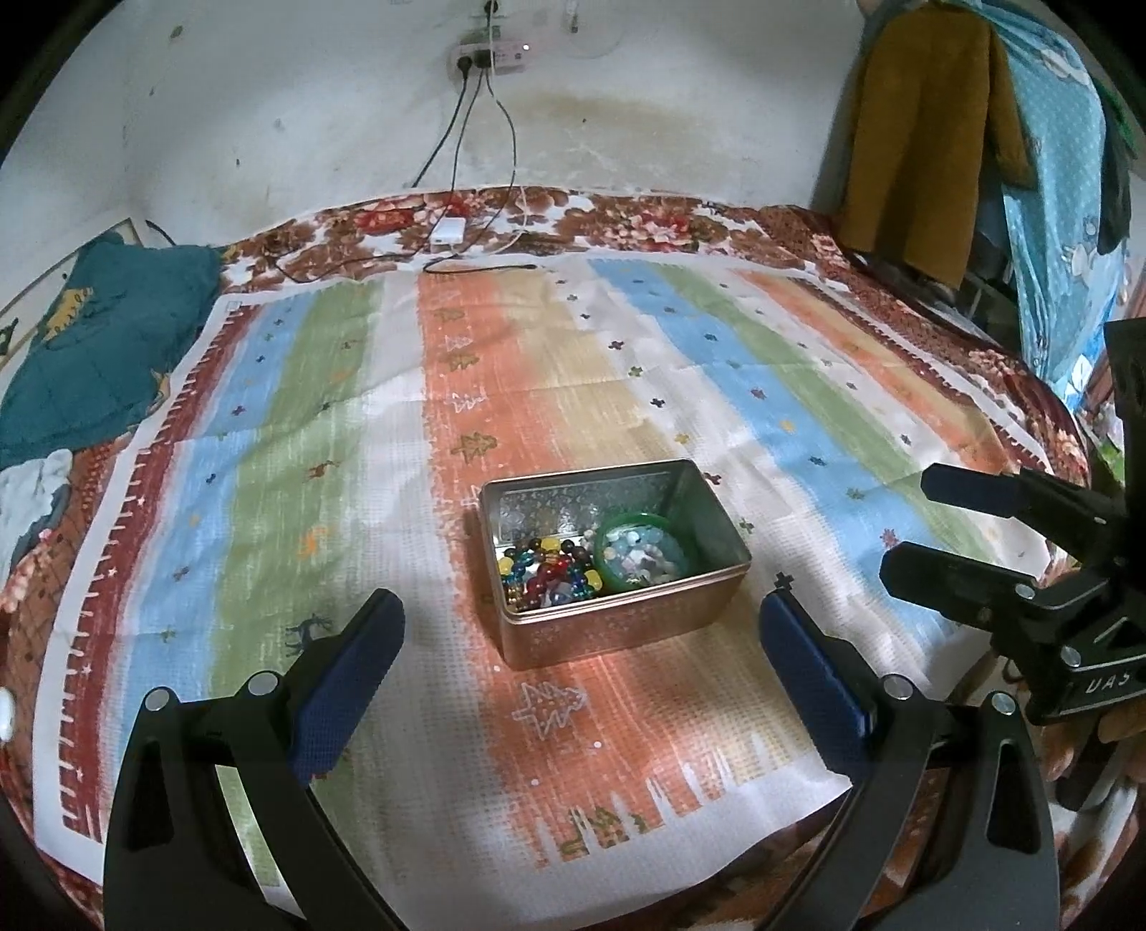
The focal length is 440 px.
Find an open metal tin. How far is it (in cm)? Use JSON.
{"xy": [616, 624], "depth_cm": 22.6}
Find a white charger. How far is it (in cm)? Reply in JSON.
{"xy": [448, 230], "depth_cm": 80.8}
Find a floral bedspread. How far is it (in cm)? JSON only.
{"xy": [645, 221], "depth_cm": 93.3}
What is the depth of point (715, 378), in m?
0.49
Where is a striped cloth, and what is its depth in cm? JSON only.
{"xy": [301, 457], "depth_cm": 34.1}
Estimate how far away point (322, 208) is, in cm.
79.5
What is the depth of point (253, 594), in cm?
23.9
